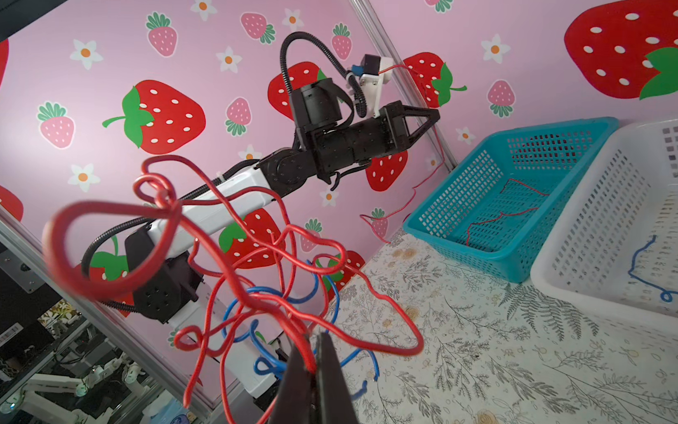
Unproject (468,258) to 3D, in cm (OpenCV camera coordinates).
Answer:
(24.4, 8.0, 56.3)

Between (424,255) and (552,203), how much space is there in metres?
0.303

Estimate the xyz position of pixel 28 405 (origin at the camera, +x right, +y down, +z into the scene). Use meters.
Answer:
(-1.058, 0.616, 0.891)

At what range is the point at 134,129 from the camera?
0.621m

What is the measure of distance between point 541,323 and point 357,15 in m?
0.832

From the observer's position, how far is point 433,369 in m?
0.501

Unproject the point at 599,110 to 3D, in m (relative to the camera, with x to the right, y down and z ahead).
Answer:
(0.508, -0.190, 0.584)

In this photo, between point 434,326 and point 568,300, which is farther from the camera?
point 434,326

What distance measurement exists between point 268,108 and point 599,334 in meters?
0.758

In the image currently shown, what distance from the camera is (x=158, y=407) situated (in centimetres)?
76.6

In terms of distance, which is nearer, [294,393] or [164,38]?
[294,393]

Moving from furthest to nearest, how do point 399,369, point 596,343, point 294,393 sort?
point 399,369, point 596,343, point 294,393

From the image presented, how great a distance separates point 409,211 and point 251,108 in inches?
23.40

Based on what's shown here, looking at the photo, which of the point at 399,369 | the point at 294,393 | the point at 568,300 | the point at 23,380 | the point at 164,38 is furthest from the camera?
the point at 23,380

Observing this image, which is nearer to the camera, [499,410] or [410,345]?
[499,410]

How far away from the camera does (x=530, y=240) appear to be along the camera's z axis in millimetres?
484

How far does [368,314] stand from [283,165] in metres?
0.441

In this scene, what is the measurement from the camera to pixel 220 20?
665 mm

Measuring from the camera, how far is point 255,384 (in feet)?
1.479

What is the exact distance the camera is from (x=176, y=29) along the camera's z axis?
62.9 cm

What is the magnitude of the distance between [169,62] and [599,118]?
921 millimetres

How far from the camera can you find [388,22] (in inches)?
31.44

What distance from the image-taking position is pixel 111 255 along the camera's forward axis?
637 mm
